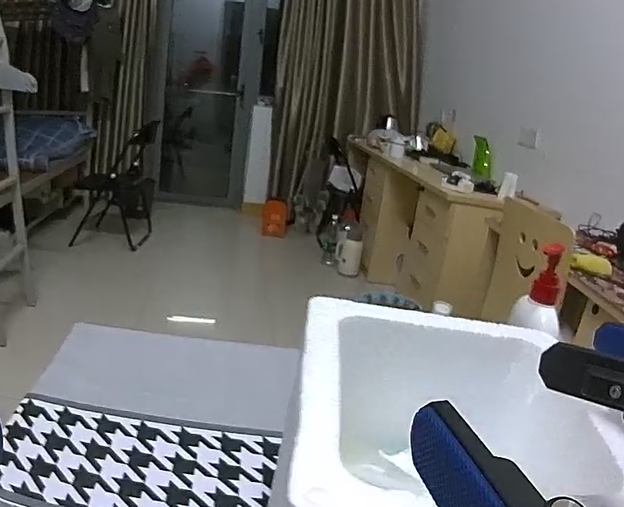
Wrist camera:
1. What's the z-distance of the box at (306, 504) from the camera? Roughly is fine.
14 cm
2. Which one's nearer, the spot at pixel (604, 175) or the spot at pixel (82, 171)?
The spot at pixel (604, 175)
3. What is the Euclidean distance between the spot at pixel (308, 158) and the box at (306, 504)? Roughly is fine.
350 cm
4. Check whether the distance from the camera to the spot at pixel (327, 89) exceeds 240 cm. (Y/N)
Y
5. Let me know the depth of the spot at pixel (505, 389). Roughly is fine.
29 cm
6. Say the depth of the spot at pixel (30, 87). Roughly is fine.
155 cm
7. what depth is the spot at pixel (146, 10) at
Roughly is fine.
317 cm
